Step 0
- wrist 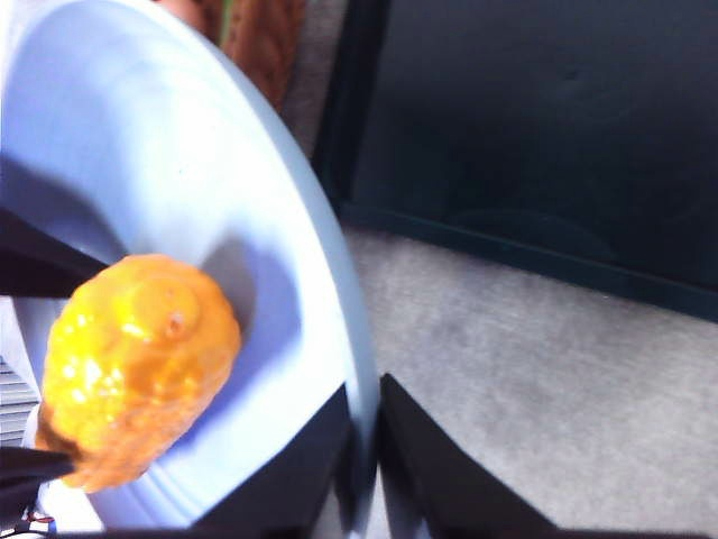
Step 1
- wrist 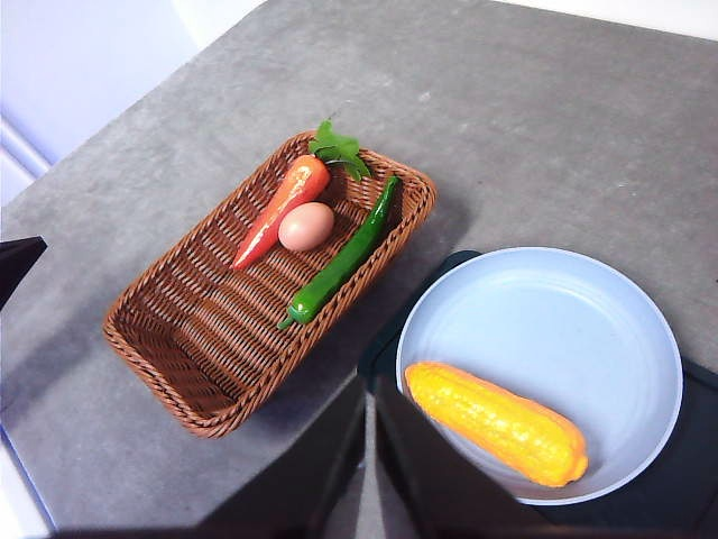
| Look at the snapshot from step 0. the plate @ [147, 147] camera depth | 0.155 m |
